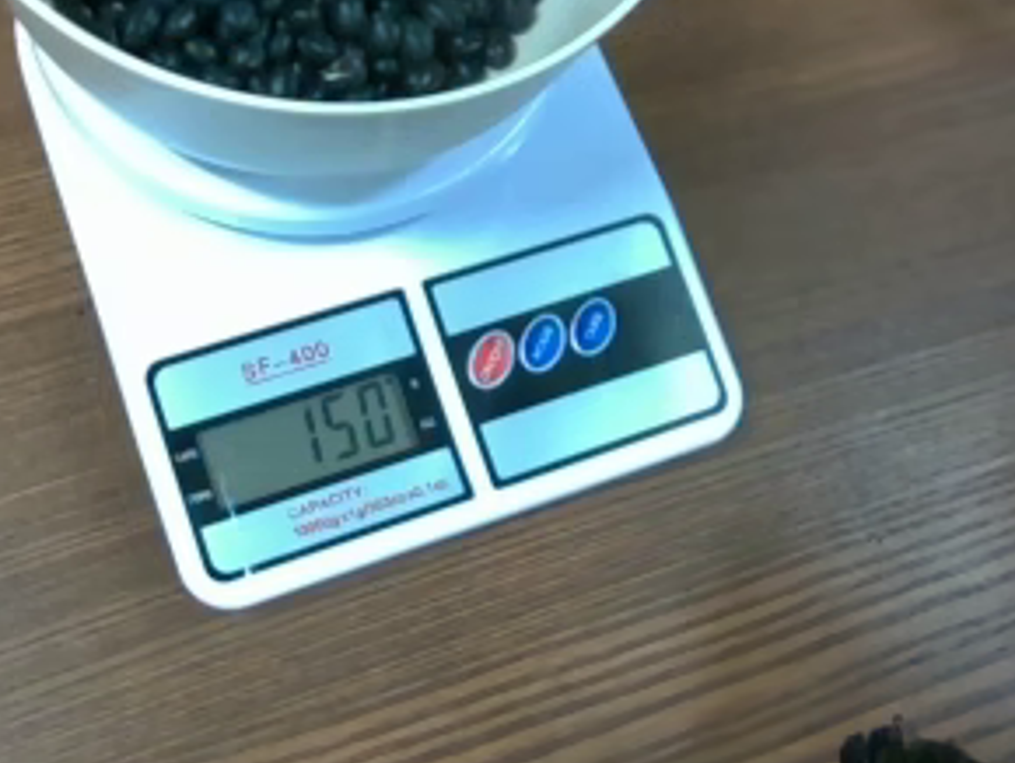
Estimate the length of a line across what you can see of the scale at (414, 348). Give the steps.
Real size ≈ 15.0 cm
Opposite edges: (105, 329), (643, 150)
Apparent size = sqrt((643 - 105)^2 + (329 - 150)^2) = 567 px
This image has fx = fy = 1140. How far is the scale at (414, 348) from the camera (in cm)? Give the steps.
Distance from the camera = focal length * real size / apparent size = 1140 * 15.0 / 567 = 30.2 cm
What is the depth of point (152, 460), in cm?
27.2
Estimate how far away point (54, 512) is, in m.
0.285
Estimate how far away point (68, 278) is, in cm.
30.3
